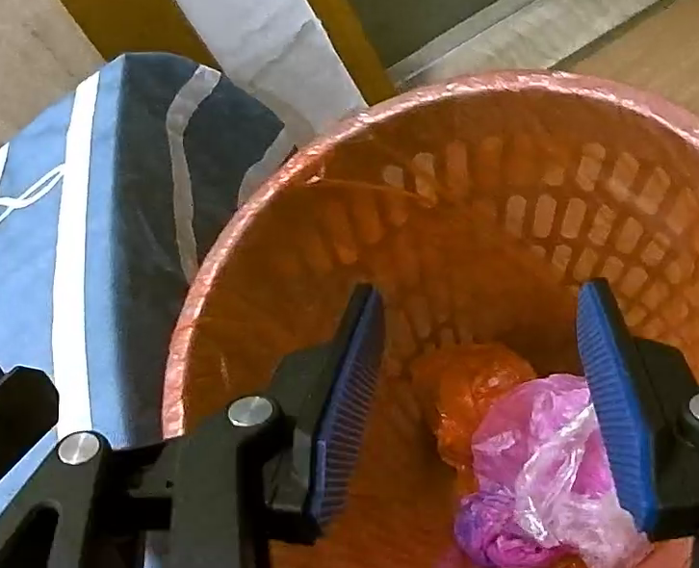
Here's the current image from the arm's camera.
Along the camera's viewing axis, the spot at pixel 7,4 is 80.0 cm out.
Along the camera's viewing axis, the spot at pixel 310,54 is 106.2 cm out.
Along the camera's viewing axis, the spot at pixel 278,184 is 31.1 cm out.
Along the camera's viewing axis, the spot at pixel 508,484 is 37.9 cm out.
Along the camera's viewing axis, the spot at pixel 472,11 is 141.4 cm out.
